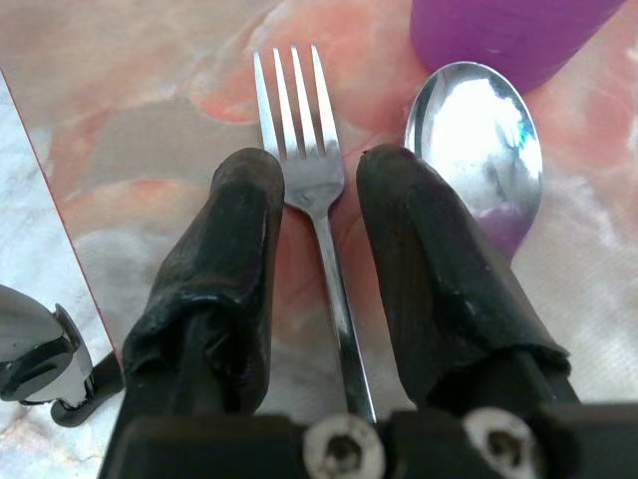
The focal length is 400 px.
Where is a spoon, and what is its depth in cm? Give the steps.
Position in the image: (478, 140)
Endpoints: (427, 81), (539, 204)
Span in the image = sqrt((539 - 427)**2 + (204 - 81)**2) = 166 px
Real span ~ 4.4 cm
Depth = focal length * real span / span in the image = 400 * 4.4 / 166 = 10.6 cm
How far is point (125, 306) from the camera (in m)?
0.110
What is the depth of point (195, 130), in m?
0.137
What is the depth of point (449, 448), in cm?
5.4
